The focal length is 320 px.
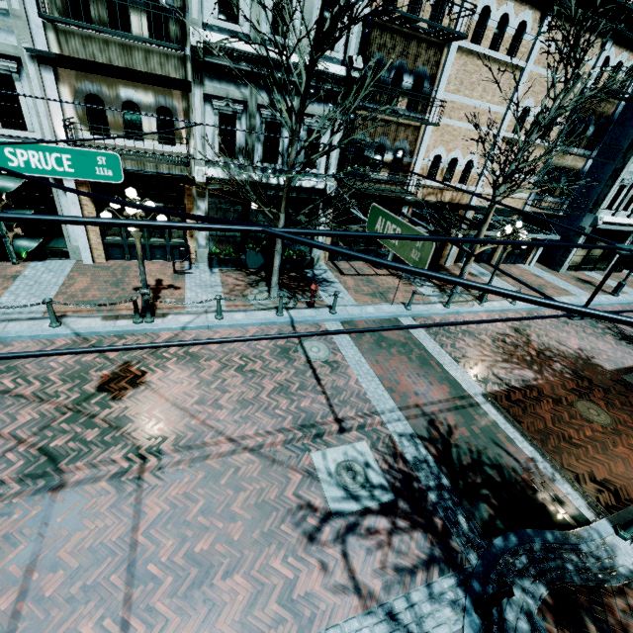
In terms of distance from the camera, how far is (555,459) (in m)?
7.75

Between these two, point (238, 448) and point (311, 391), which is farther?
point (311, 391)

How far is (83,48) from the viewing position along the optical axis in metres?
9.10

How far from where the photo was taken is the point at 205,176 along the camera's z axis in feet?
37.0

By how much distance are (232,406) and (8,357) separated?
663cm

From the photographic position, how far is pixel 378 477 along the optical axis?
21.6ft

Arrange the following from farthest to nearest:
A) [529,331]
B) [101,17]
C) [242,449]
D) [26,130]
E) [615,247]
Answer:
1. [529,331]
2. [26,130]
3. [101,17]
4. [242,449]
5. [615,247]

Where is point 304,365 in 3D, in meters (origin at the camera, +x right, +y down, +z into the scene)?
(-0.36, 1.42, 9.15)

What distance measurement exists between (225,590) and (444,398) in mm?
6776

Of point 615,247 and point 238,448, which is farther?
point 238,448

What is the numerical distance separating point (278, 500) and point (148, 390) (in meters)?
4.03

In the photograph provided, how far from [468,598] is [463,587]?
16cm

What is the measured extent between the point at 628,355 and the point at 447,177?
35.3 feet

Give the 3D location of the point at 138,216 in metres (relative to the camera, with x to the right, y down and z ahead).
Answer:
(-4.61, -2.60, 8.21)

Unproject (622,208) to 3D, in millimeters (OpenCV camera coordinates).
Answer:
(18407, -6512, 19031)

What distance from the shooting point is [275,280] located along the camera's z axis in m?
11.3

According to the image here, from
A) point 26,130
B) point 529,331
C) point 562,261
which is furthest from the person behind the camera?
point 562,261

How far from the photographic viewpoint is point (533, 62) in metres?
13.5

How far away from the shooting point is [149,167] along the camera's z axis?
36.7ft

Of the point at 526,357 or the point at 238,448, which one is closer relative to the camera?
the point at 238,448

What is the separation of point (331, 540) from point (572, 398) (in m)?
9.02

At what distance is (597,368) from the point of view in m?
11.6

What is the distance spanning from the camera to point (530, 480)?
712 centimetres
